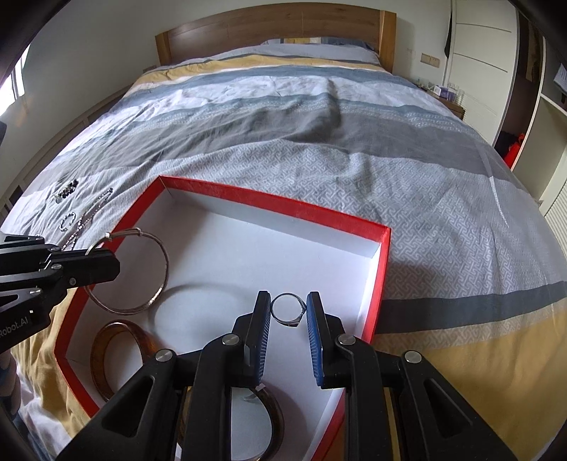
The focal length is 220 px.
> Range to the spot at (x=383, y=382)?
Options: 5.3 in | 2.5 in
2.5 in
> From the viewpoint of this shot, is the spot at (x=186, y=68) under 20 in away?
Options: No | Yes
No
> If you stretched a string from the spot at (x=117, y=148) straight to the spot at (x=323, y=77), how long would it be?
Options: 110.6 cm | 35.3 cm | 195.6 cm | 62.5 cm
62.5 cm
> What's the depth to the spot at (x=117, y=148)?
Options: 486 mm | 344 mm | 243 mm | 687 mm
344 mm
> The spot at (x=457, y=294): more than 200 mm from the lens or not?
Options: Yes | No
No
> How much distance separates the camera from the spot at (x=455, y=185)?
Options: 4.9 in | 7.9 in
7.9 in
